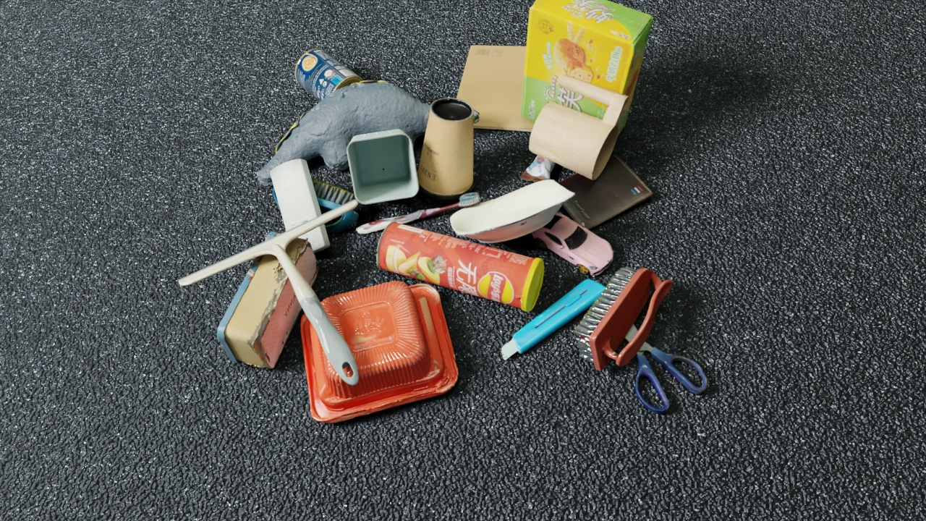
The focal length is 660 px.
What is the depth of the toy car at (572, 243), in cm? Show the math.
Edges: (539, 228), (604, 269)
True size across the view ≈ 10.6 cm
Size in pixels = √((604 − 539)² + (269 − 228)²) = 77 px
Distance from the camera = focal length × true size / size in pixels = 660 × 10.6 / 77 = 90.9 cm
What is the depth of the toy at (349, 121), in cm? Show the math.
Edges: (257, 179), (429, 106)
True size across the view ≈ 29.4 cm
Size in pixels = √((429 − 257)² + (179 − 106)²) = 187 px
Distance from the camera = focal length × true size / size in pixels = 660 × 29.4 / 187 = 103.8 cm
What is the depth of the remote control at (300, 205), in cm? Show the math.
Edges: (288, 161), (314, 251)
True size across the view ≈ 13.4 cm
Size in pixels = √((314 − 288)² + (251 − 161)²) = 94 px
Distance from the camera = focal length × true size / size in pixels = 660 × 13.4 / 94 = 94.1 cm
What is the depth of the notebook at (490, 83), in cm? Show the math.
Edges: (495, 45), (495, 129)
True size across the view ≈ 14.3 cm
Size in pixels = 129 − 45 = 84 px
Distance from the camera = focal length × true size / size in pixels = 660 × 14.3 / 84 = 112.4 cm
